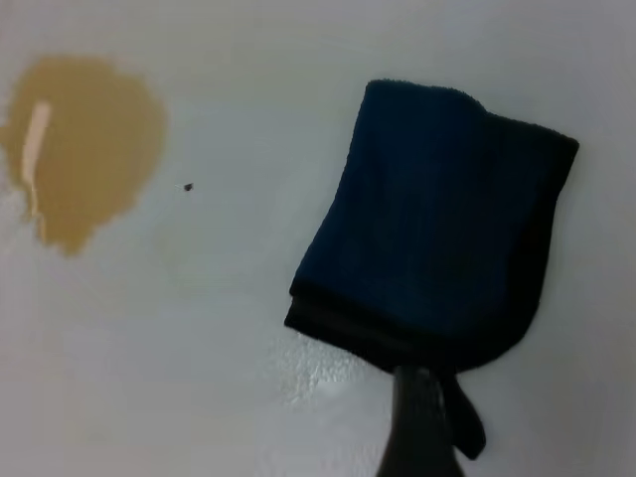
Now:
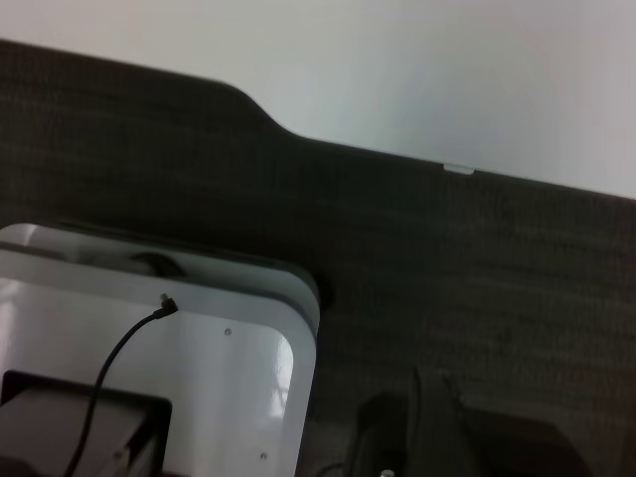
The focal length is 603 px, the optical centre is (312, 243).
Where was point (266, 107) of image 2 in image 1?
out of view
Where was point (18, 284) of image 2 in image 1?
out of view
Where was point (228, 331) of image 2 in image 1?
out of view
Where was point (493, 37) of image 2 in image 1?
out of view
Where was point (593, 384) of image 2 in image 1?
out of view
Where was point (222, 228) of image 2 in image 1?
out of view
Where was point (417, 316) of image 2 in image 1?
out of view
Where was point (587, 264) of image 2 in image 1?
out of view
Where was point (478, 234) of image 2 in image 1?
out of view
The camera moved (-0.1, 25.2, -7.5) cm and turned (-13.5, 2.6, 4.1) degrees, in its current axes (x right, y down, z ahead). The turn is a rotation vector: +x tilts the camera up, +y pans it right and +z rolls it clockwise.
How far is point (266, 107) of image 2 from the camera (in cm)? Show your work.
Same point in image 1: out of view, so can't triangulate
Depth by eye ≈ 39.4 cm
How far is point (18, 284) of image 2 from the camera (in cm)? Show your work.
Same point in image 1: out of view, so can't triangulate
Depth by eye ≈ 53.1 cm
